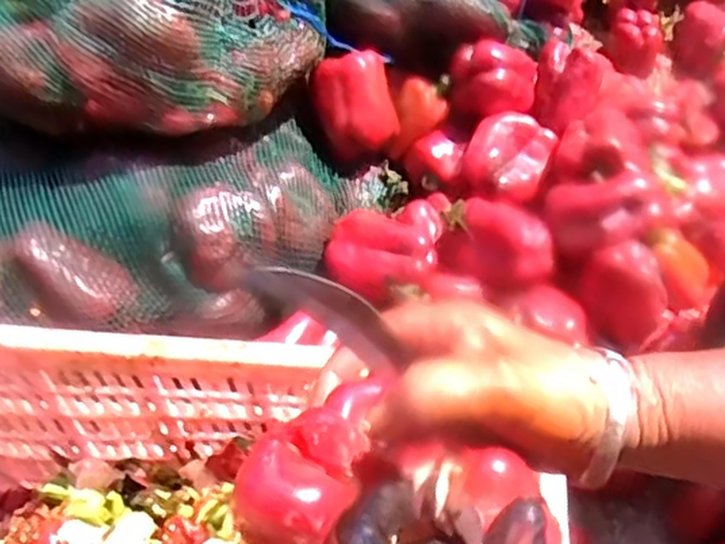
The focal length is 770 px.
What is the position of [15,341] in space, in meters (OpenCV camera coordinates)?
(-0.248, 0.050, 0.567)

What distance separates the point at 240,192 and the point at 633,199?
1.263ft

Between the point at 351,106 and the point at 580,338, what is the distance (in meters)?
0.340

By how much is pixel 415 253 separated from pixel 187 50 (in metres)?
0.286

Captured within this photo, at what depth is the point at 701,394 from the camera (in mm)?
325

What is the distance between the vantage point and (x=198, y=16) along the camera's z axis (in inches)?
27.30

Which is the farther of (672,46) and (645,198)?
(672,46)

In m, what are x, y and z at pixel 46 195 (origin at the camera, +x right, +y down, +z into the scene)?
(-0.298, -0.072, 0.745)

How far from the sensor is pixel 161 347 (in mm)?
560

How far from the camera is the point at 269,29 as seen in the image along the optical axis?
2.501ft

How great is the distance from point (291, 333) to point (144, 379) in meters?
0.208

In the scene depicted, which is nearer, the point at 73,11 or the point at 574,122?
the point at 73,11

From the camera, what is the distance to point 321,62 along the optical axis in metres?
0.833

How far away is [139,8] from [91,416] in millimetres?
343

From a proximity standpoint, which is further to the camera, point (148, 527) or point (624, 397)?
point (148, 527)

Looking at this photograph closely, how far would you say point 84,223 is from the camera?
0.745m

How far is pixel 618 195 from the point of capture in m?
0.750

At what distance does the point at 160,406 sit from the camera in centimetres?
63.7

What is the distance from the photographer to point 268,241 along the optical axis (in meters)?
0.759

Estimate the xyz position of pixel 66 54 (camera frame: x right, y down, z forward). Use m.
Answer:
(-0.254, -0.187, 0.680)

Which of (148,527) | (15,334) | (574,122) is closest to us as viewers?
(15,334)

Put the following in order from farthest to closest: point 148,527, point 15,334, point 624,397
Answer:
1. point 148,527
2. point 15,334
3. point 624,397

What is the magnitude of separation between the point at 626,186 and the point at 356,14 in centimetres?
34.8
